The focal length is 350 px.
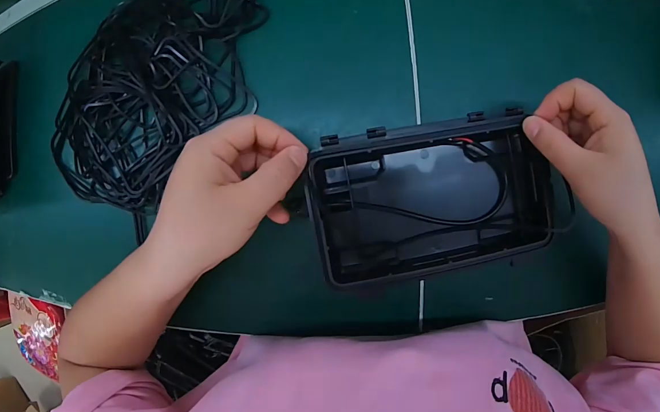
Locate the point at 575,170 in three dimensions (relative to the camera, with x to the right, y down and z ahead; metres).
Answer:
(0.162, -0.021, 0.188)

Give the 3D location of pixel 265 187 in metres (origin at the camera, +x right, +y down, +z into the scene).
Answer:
(-0.038, -0.011, 0.205)

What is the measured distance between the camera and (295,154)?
0.216 m

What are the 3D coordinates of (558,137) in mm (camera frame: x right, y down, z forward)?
(153, -43, 194)

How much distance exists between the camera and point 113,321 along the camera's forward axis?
22.1 cm

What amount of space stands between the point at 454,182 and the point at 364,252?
89 mm

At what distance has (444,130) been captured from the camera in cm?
22.7

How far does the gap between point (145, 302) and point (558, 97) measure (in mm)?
319

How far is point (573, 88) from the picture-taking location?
0.610ft

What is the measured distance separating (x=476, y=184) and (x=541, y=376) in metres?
0.169

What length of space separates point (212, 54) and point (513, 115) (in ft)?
0.873

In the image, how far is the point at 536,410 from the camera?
17.6 cm

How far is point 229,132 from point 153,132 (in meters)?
0.157

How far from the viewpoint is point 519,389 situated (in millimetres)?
189

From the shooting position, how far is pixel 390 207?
0.264m

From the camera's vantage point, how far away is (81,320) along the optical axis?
22.6cm

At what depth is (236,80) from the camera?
0.962 feet
